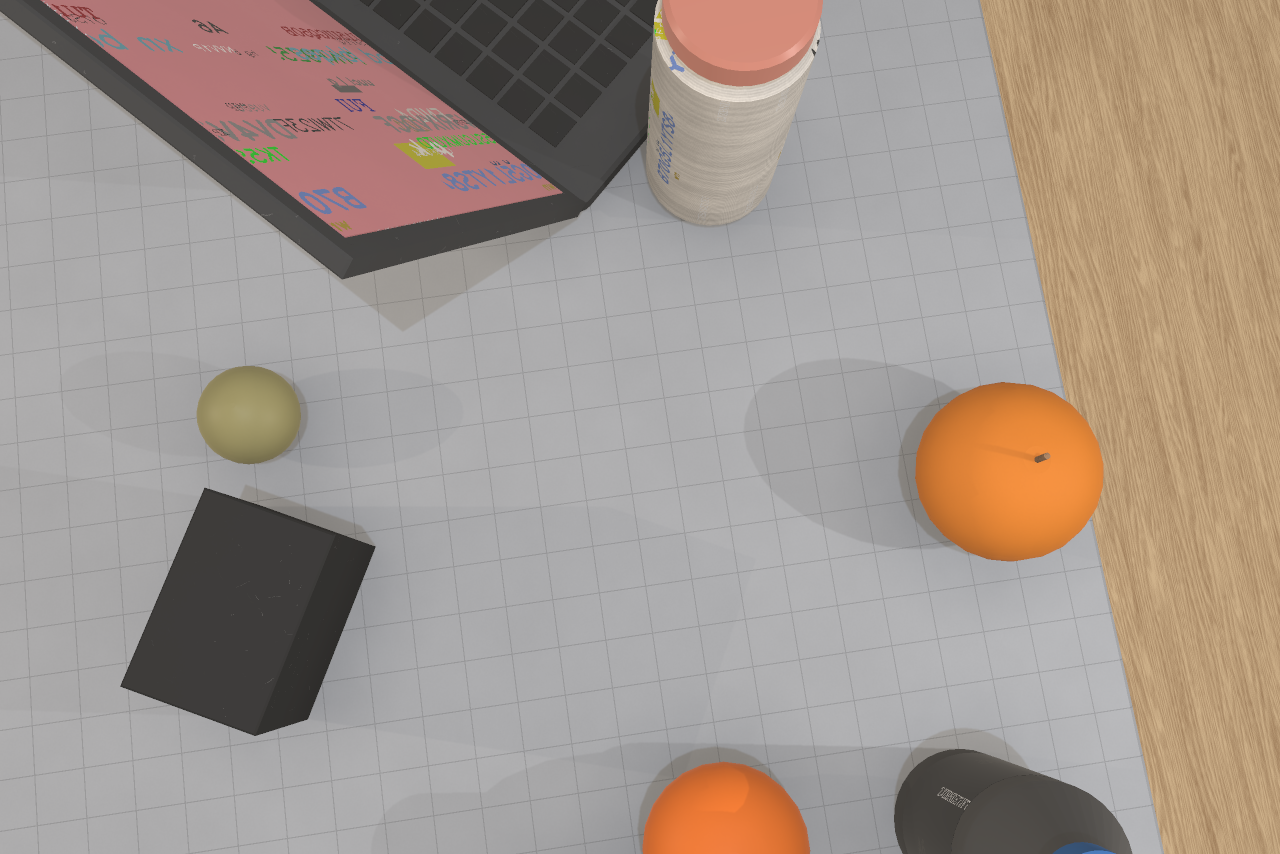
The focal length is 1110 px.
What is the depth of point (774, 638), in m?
0.490
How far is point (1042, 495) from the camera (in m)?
0.435
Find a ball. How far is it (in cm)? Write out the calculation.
Position in the image: (248, 414)
Opposite edges: (197, 415), (300, 415)
Size in pixels = 300 - 197 = 103 px
Physical size: about 4.1 cm
Depth = focal length * physical size / size in pixels = 1110 * 4.1 / 103 = 44.2 cm
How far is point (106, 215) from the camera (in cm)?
51.8
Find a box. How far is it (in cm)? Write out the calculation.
Position in the image: (248, 616)
Opposite edges: (207, 718), (287, 515)
Size in pixels = sqrt((287 - 207)^2 + (718 - 515)^2) = 218 px
Physical size: about 8.0 cm
Depth = focal length * physical size / size in pixels = 1110 * 8.0 / 218 = 40.7 cm
